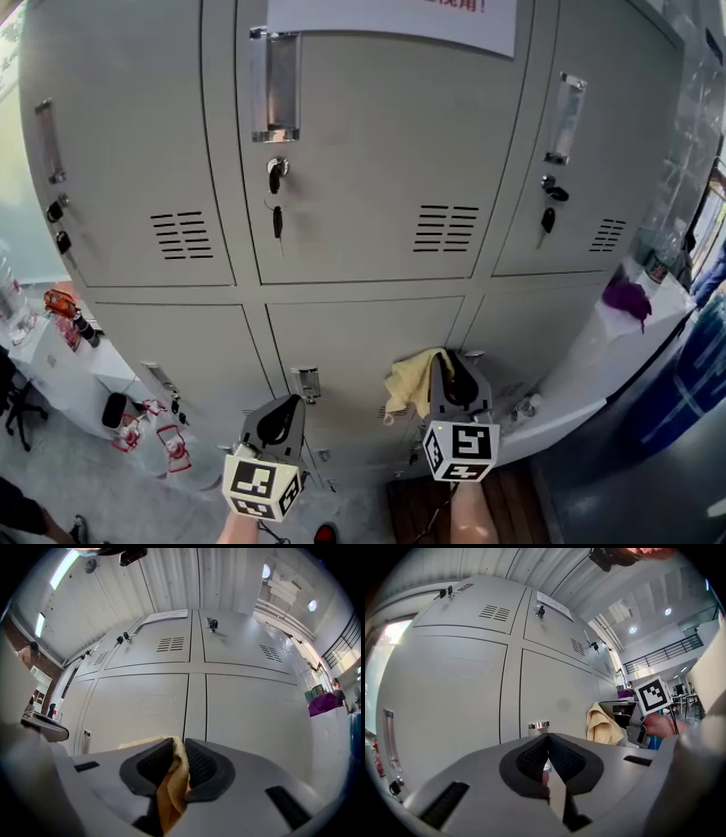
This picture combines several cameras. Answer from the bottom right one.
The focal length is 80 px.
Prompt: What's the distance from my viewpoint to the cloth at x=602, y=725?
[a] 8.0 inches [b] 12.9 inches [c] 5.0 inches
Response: a

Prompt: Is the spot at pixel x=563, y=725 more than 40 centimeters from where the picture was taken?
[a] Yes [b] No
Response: b

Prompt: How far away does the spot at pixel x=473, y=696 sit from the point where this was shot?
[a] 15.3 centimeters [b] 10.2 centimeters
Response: b

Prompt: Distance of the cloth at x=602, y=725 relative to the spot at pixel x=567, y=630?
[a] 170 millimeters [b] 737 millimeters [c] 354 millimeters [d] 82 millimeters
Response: c

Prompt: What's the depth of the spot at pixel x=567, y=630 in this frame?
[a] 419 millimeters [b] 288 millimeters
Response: b

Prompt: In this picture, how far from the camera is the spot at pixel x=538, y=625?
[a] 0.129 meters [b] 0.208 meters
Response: b

